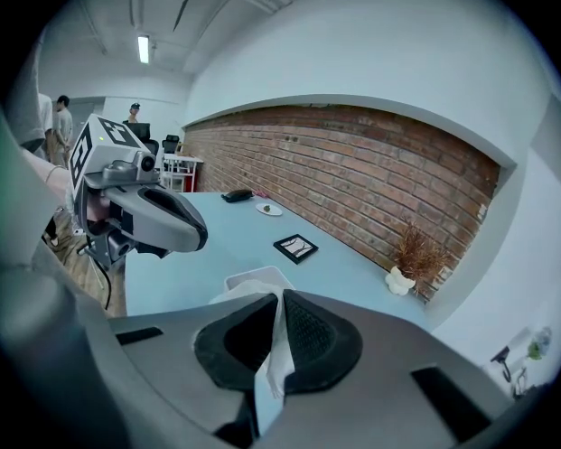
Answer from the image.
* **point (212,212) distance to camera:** 22 inches
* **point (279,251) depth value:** 18 inches
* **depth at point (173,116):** 105 inches
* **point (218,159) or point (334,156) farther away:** Point (218,159)
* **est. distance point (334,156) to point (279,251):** 22 inches
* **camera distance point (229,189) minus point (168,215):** 52 inches
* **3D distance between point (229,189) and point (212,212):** 37 inches
